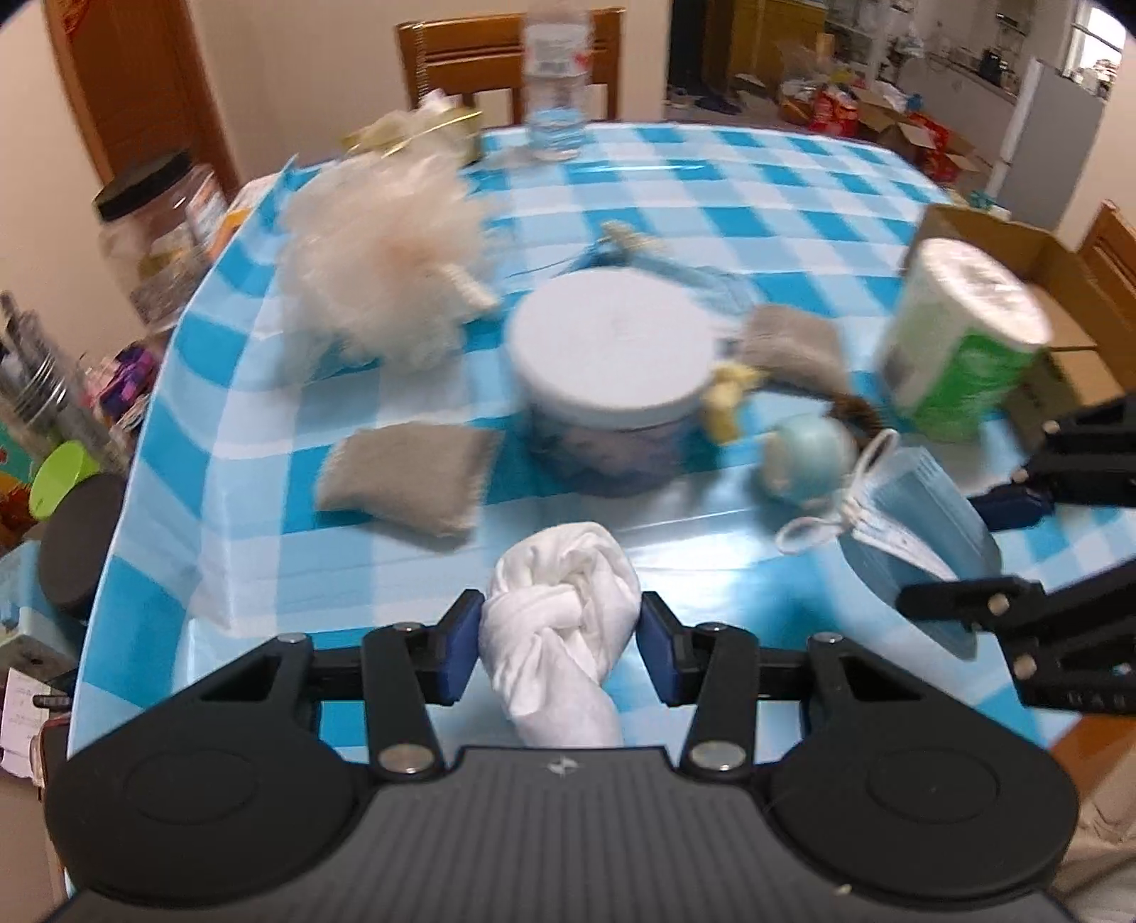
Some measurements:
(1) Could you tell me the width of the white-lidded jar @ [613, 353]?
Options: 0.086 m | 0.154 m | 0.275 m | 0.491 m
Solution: 0.086 m
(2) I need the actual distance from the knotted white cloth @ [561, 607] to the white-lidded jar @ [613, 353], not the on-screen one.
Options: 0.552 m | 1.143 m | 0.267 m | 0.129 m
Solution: 0.129 m
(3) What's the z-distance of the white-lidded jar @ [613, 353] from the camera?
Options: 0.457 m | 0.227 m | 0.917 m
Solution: 0.227 m
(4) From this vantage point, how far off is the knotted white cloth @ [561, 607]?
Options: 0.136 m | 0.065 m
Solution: 0.136 m
